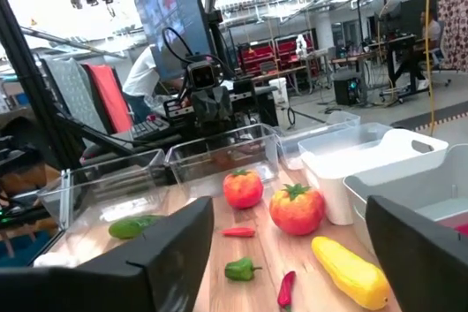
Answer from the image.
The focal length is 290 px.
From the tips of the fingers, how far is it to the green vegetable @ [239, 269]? roughly 26.1 centimetres
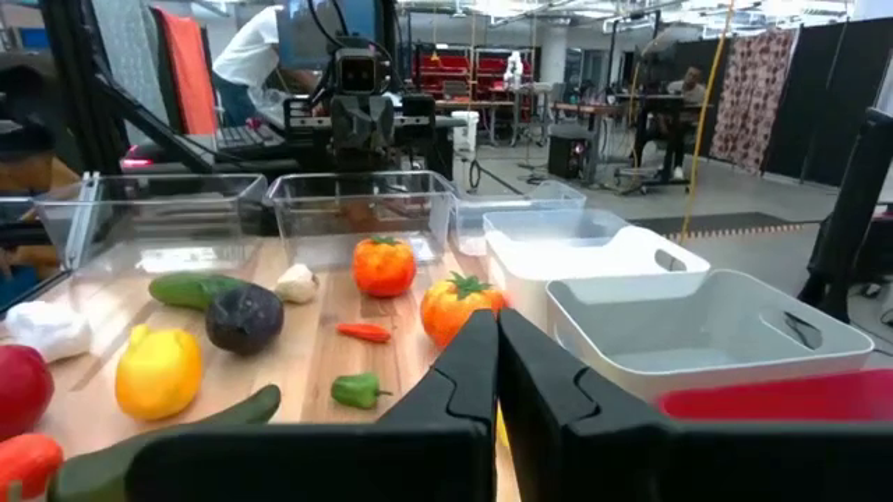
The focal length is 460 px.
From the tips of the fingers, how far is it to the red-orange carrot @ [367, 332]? roughly 33.1 centimetres
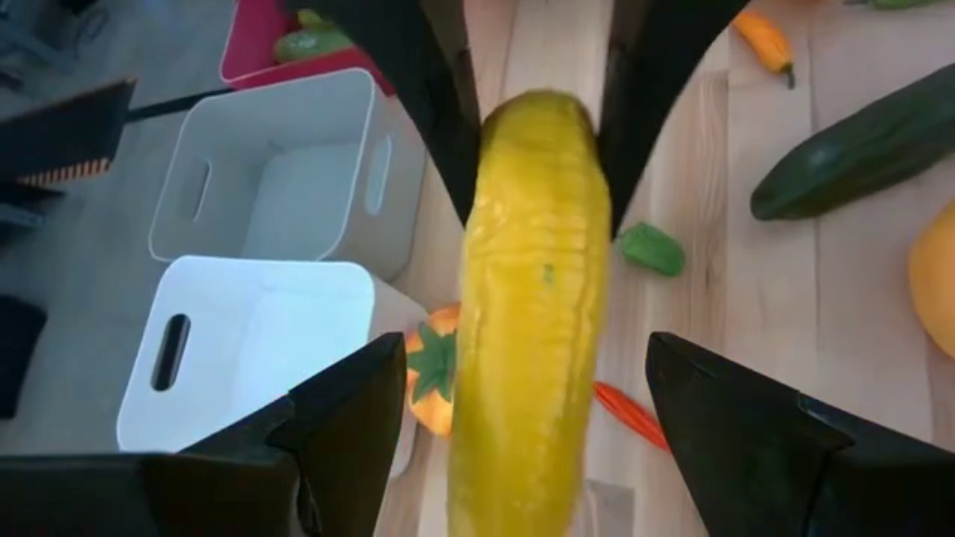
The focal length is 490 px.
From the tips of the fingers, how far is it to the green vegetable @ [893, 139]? roughly 24.4 centimetres
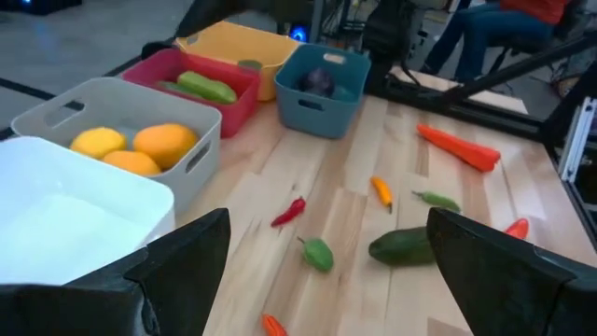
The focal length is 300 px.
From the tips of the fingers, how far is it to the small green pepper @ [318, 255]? roughly 23.1 centimetres
